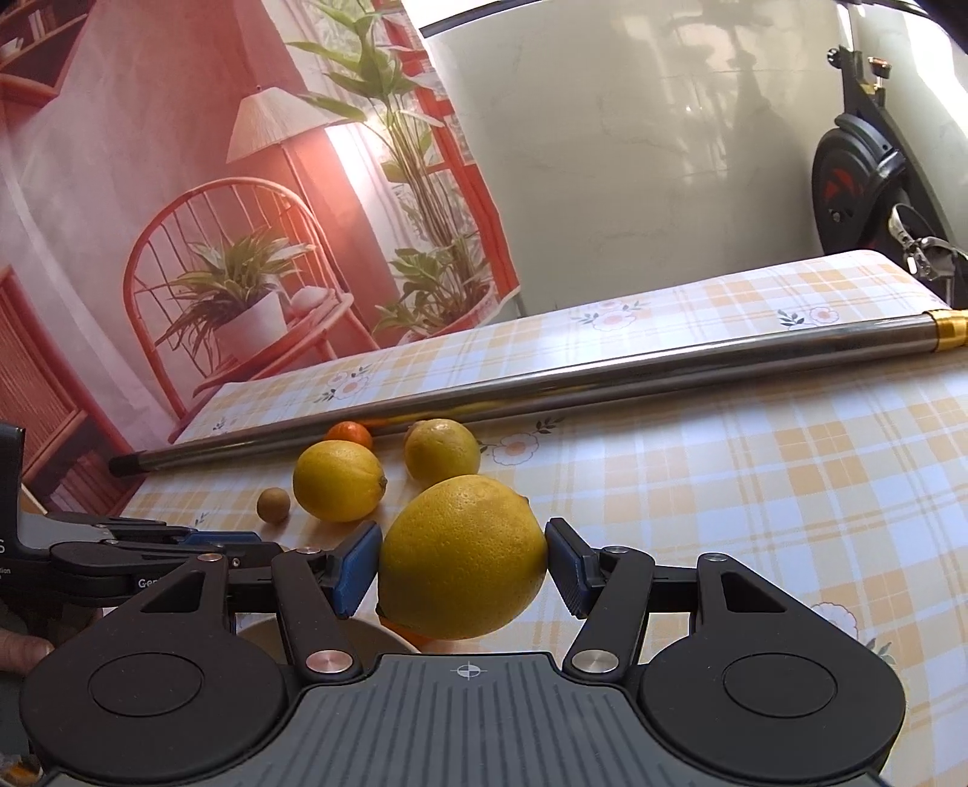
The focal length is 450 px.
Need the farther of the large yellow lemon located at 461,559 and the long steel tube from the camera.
Between the large yellow lemon located at 461,559 and the long steel tube, the object deeper in the scene is the long steel tube.
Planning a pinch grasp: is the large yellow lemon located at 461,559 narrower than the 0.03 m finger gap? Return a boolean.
False
